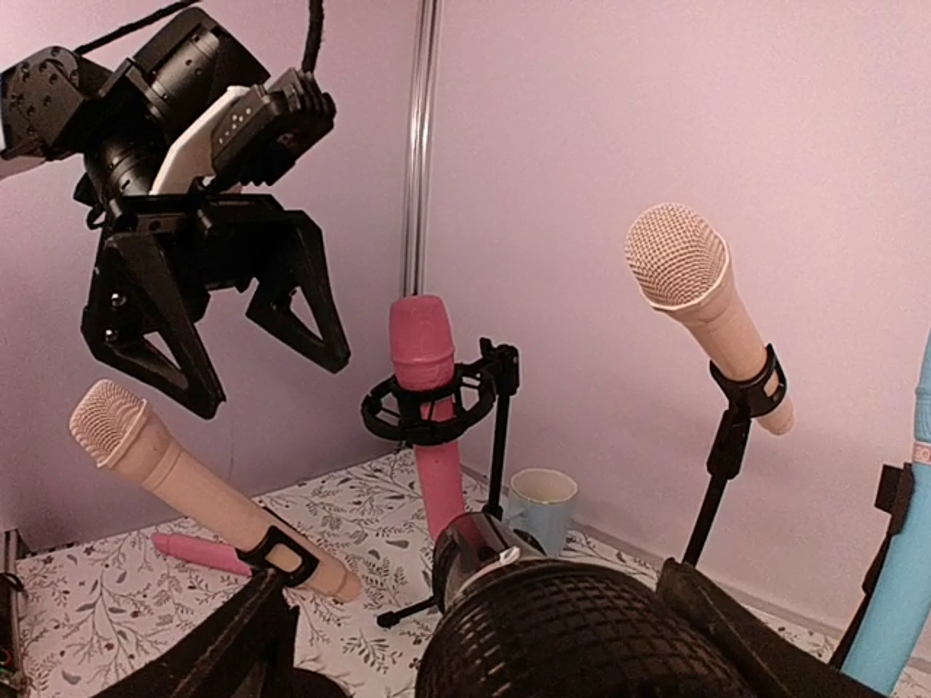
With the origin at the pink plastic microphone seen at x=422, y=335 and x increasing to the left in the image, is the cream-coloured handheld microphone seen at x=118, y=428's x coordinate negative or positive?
Positive.
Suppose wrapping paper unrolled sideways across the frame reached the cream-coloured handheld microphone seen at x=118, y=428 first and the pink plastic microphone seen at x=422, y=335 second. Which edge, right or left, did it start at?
Left.
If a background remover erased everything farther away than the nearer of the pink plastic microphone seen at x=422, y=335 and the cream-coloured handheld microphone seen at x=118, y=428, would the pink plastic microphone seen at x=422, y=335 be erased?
Yes.
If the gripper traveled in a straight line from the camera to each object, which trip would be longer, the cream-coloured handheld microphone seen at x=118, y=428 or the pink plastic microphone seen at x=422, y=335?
The pink plastic microphone.
